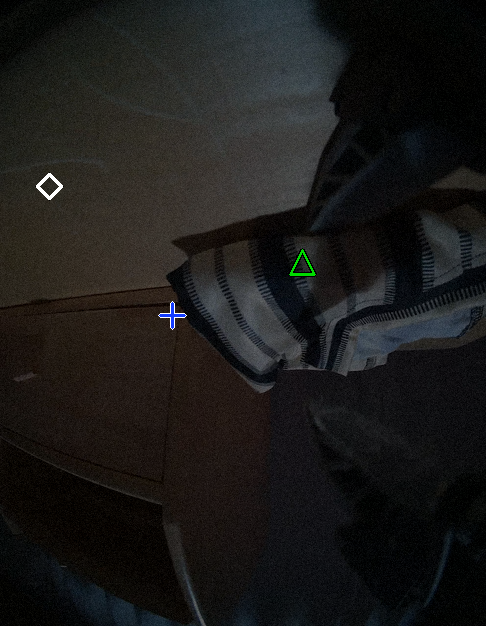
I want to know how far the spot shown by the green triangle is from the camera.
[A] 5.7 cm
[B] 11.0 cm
[B]
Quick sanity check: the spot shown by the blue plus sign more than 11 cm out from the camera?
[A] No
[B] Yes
[B]
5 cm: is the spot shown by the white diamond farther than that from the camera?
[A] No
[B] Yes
[B]
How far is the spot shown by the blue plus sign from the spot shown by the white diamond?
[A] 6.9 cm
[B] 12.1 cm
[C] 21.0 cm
[B]
